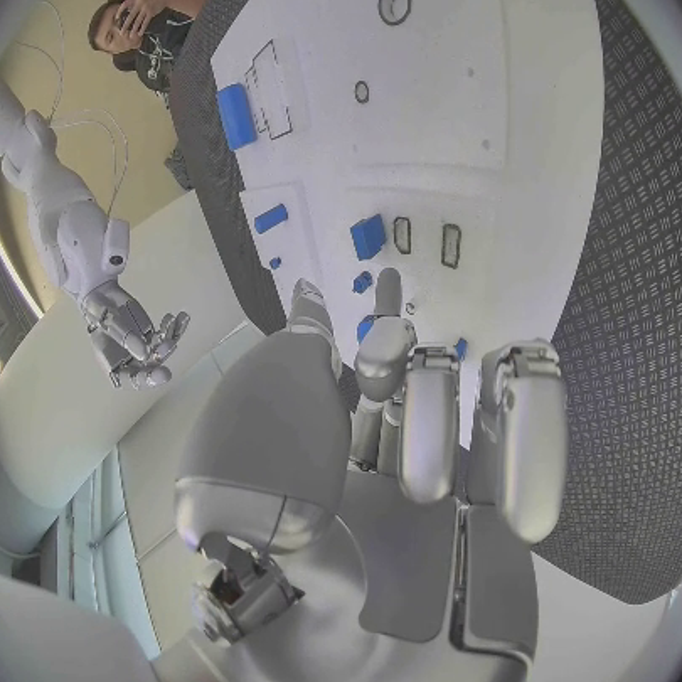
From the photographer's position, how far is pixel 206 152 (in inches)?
13.54

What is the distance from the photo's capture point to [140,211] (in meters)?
1.52

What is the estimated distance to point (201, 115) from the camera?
0.958 ft

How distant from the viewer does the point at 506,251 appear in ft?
0.37

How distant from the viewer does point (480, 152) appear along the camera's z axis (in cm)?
9.1

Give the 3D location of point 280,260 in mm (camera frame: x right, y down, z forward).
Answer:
(-83, -88, 301)

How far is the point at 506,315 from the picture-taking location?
132 mm

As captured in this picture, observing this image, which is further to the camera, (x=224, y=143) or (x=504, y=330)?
(x=224, y=143)

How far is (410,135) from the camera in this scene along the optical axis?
0.368 ft

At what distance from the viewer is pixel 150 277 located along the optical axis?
3.459 ft

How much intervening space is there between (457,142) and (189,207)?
5.152 ft

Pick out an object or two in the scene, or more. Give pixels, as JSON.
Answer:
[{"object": "gear", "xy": [366, 329]}]

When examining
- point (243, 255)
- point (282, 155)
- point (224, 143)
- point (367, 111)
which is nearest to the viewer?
point (367, 111)

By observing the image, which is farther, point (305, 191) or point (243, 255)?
point (243, 255)

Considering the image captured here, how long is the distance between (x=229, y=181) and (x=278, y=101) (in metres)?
0.24

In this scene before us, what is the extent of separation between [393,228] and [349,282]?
89 millimetres

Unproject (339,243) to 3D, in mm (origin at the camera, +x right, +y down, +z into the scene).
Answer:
(-2, -77, 218)

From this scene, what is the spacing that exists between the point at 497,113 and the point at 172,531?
166.4cm
